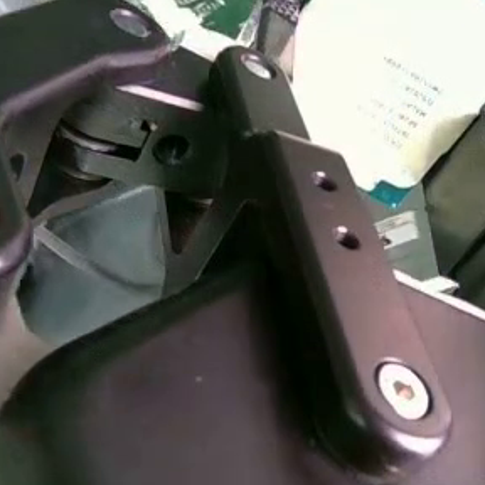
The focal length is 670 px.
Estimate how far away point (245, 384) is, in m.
0.062
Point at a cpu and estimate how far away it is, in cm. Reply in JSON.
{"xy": [413, 53], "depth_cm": 12.7}
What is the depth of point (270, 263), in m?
0.075
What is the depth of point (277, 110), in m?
0.094
